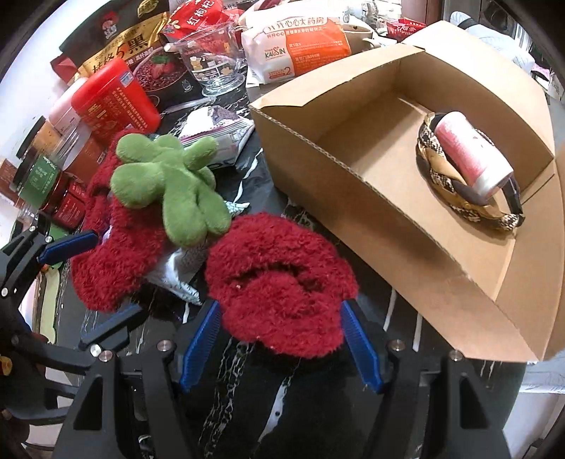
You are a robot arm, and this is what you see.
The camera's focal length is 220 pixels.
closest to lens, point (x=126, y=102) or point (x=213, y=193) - point (x=213, y=193)
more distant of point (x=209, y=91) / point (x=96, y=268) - point (x=209, y=91)
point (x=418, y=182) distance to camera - 16.4 cm
